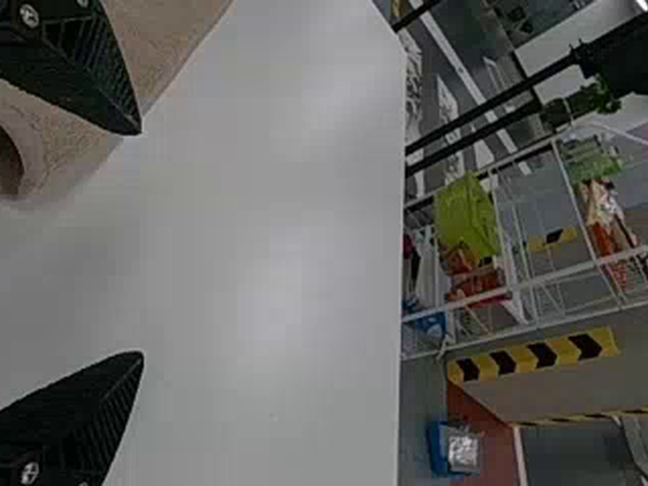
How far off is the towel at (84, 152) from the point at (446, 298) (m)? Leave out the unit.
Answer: 1.610
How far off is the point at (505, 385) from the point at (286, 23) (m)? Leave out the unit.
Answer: 2.258
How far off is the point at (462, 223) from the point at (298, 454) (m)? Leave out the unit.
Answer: 1.625
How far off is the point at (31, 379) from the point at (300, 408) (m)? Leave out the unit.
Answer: 0.211
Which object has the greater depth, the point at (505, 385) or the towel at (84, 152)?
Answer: point at (505, 385)
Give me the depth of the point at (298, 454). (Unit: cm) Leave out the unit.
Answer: 35.8
